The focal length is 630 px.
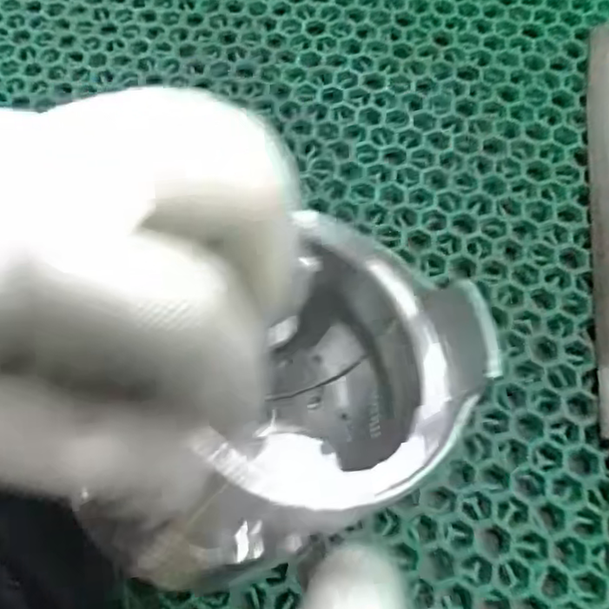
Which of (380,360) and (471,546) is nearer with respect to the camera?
(380,360)

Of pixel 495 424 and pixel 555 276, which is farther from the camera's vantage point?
pixel 555 276

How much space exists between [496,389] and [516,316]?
33 mm

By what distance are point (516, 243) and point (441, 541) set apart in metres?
0.125

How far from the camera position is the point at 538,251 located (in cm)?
27.3

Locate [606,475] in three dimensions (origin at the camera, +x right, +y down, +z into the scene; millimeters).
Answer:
(103, 60, 235)

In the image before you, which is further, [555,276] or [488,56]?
[488,56]

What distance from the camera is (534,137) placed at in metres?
0.298

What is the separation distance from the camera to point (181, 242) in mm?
105

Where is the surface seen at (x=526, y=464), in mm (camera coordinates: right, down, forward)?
(76, 57, 235)

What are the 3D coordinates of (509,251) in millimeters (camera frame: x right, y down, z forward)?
(81, -21, 272)

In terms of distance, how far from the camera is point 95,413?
10.8 cm

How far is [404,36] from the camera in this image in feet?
1.051

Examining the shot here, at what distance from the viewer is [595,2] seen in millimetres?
338

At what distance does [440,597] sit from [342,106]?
0.208 meters

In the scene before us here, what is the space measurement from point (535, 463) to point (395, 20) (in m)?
0.218

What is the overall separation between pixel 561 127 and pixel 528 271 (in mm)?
77

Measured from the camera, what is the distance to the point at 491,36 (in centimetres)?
32.4

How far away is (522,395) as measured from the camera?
24.5 cm

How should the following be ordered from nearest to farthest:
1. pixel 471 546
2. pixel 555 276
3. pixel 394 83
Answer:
pixel 471 546 < pixel 555 276 < pixel 394 83

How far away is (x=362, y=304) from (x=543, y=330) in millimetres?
108

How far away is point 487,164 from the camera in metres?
0.290

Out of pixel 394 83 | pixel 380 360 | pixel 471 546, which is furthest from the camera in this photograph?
pixel 394 83
